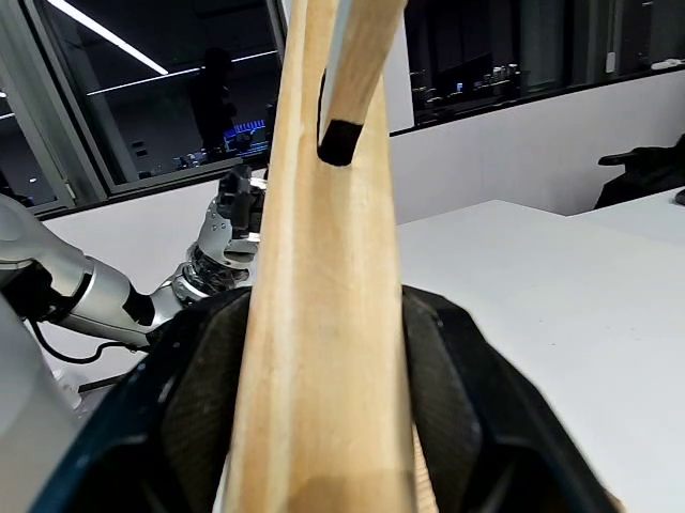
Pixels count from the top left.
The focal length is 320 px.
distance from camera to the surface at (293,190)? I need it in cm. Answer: 9.0 centimeters
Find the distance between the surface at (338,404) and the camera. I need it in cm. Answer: 7.0 centimeters
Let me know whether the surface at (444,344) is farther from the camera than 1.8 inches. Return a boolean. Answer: True
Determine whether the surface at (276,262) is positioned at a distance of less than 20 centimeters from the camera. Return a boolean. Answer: True
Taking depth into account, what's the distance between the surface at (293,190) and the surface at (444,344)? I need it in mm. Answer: 56 millimeters
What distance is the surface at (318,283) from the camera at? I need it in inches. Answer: 3.2 inches
